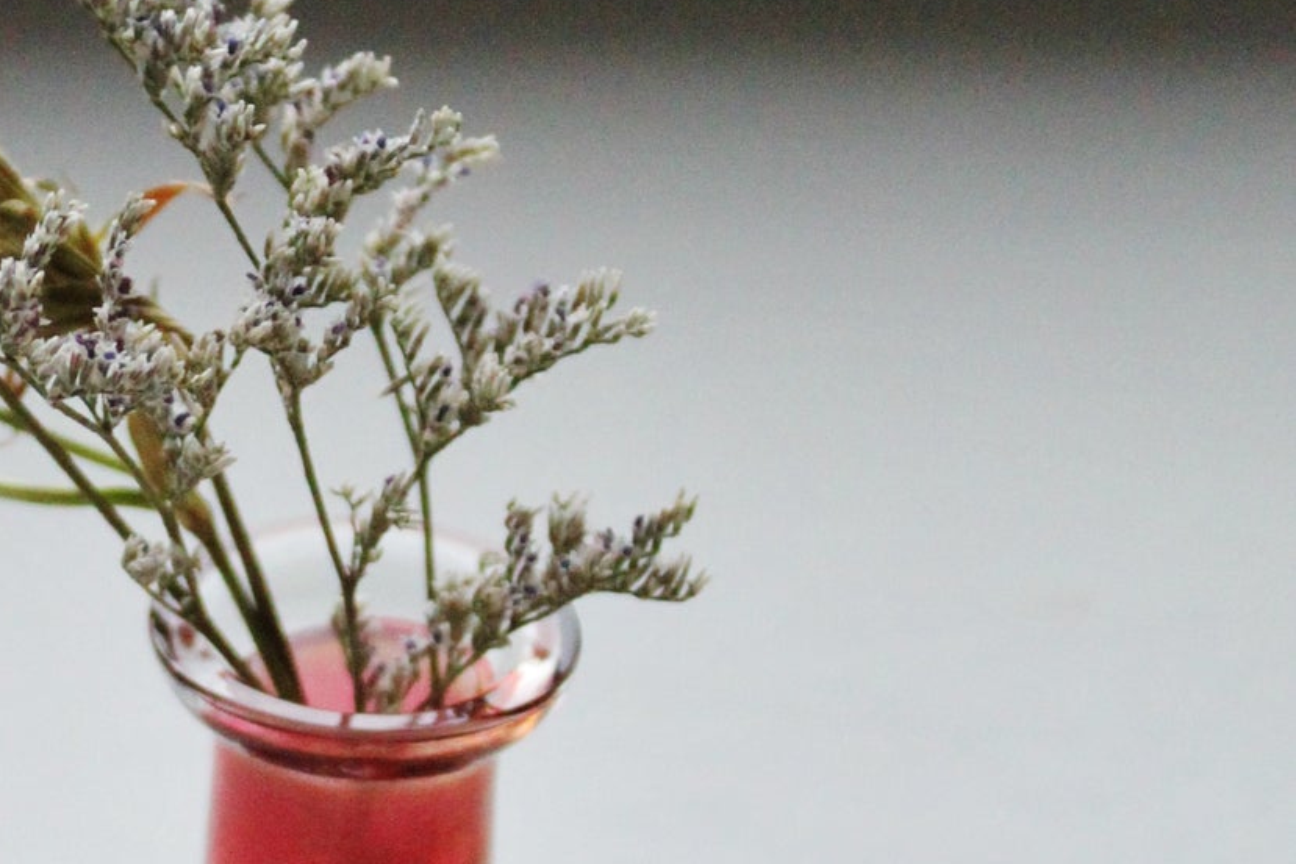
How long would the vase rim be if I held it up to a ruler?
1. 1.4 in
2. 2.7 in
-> 1.
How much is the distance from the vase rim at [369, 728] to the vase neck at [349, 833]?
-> 0.8 in.
